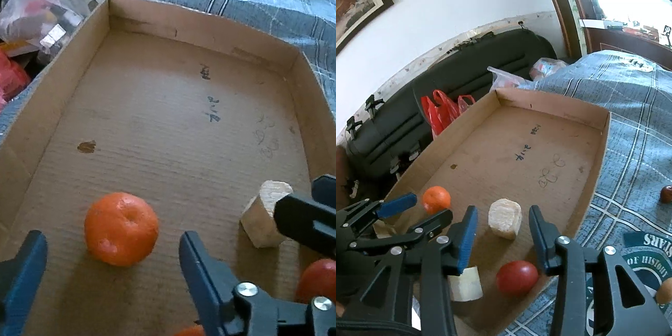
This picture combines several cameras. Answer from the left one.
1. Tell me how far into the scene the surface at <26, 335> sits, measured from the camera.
It's 10.2 centimetres away.
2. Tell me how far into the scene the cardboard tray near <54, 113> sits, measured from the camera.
It's 16.3 centimetres away.
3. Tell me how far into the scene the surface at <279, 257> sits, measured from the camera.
It's 15.4 centimetres away.
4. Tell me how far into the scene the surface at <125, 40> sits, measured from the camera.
It's 23.9 centimetres away.
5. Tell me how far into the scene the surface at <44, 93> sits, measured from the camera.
It's 14.6 centimetres away.
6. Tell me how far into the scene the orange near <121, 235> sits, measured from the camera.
It's 11.0 centimetres away.
